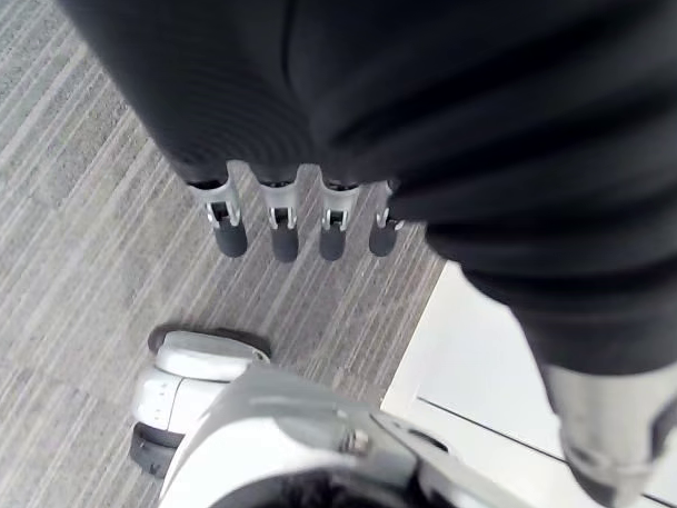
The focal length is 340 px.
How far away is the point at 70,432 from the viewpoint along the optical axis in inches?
19.95

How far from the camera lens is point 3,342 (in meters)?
0.485

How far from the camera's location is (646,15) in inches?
1.33

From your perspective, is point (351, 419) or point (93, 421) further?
point (93, 421)

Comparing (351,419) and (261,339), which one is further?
(261,339)

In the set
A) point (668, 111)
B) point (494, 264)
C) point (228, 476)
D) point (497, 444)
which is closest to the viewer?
point (668, 111)

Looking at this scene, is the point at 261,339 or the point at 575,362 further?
the point at 261,339

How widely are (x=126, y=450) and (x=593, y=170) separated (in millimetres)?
686

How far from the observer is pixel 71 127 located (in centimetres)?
51.5

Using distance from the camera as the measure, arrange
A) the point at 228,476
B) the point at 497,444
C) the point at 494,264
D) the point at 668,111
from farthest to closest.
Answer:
1. the point at 497,444
2. the point at 228,476
3. the point at 494,264
4. the point at 668,111

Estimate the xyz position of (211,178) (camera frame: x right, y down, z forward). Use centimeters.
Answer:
(-3.6, -2.1, 9.7)

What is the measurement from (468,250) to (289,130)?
0.134 feet

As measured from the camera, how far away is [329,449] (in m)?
0.101

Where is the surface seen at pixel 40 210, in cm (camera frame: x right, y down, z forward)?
(-43.7, -6.3, 50.2)

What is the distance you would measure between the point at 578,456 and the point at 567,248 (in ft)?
0.287

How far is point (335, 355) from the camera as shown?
24.39 inches

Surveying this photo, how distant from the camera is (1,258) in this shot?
48.6 cm

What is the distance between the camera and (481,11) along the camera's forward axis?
0.125 feet

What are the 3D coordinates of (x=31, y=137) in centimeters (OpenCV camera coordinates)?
(-44.6, -17.0, 49.9)

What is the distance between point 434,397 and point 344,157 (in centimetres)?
52.1

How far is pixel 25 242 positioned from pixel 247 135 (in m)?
0.610

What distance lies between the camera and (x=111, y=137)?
0.530 metres

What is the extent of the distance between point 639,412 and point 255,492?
0.327 feet
